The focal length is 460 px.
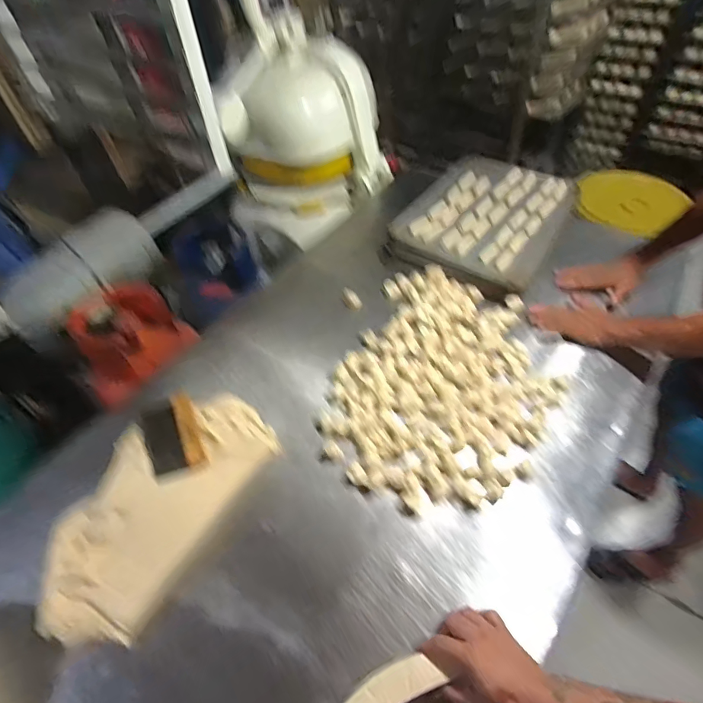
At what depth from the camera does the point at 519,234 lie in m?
1.136

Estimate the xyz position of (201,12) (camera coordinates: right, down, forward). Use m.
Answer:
(-0.428, -0.967, 1.305)

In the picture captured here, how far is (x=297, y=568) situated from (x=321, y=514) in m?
0.092

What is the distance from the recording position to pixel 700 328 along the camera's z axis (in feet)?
2.482

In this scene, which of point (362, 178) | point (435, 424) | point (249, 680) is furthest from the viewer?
point (362, 178)

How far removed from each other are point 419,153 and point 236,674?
188.3 cm

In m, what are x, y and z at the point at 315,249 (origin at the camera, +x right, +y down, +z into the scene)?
(-0.122, -0.340, 1.531)

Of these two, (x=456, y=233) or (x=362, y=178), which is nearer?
(x=456, y=233)

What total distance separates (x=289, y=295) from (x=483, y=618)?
940mm

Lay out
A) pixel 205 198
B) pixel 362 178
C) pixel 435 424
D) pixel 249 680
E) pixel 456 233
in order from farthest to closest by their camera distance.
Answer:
1. pixel 362 178
2. pixel 456 233
3. pixel 435 424
4. pixel 205 198
5. pixel 249 680

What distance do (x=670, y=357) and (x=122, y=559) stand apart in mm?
1025

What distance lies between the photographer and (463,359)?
938 millimetres

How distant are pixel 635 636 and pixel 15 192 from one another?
7.241ft

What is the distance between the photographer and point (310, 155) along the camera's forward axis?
1.401 metres

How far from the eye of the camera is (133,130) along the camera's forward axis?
4.675 feet

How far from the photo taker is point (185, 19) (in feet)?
1.856

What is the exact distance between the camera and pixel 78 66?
1.263 m

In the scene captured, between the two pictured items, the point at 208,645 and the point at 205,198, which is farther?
the point at 205,198

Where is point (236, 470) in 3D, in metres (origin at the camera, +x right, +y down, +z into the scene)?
(-0.201, 0.208, 0.803)

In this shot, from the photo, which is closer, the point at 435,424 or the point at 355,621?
the point at 355,621

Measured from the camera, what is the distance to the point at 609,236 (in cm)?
131.1

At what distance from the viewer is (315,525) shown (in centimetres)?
76.2

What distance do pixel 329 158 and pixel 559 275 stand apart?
769 millimetres
